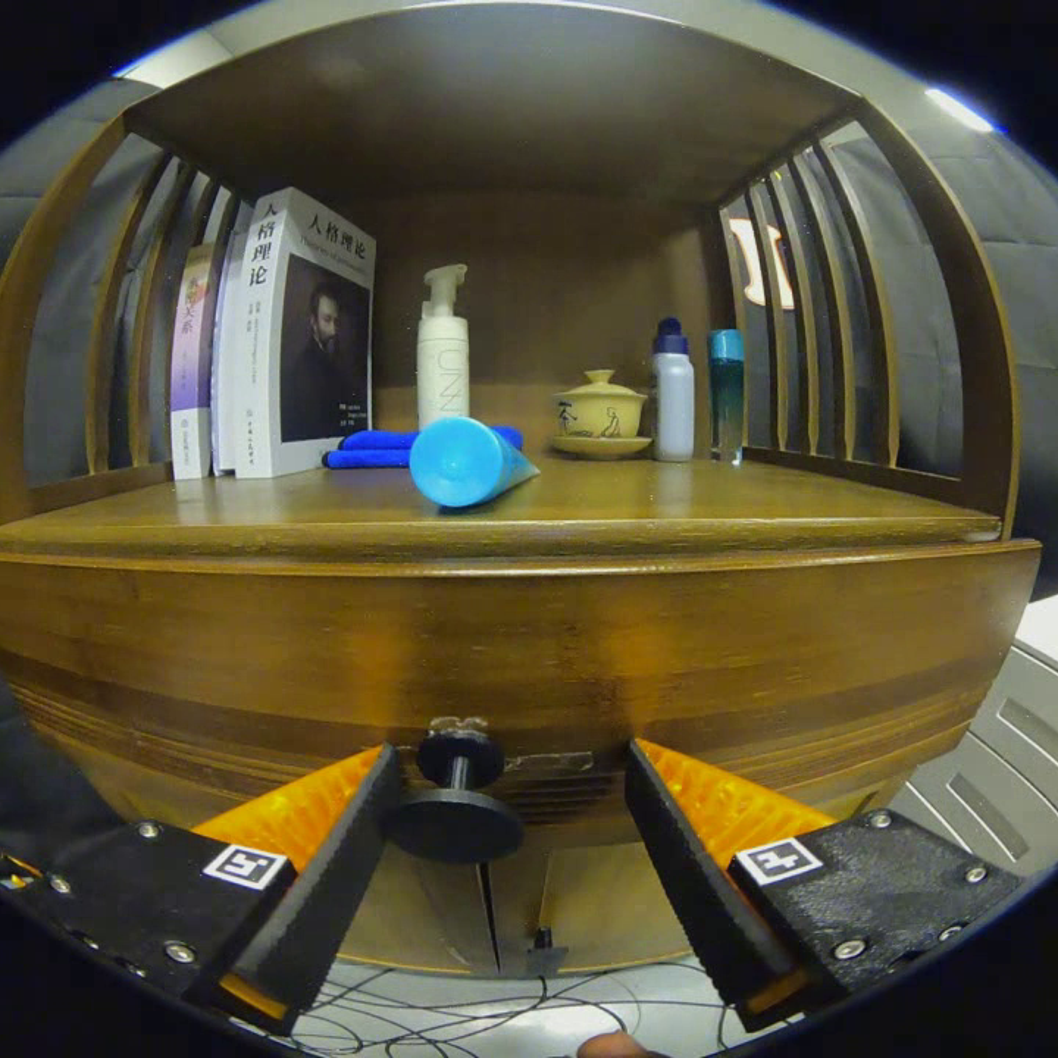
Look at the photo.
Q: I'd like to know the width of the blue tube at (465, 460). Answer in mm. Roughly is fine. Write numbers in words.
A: Thirty-four millimetres
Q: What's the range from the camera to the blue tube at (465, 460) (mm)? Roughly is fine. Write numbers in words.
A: One hundred fifty-six millimetres
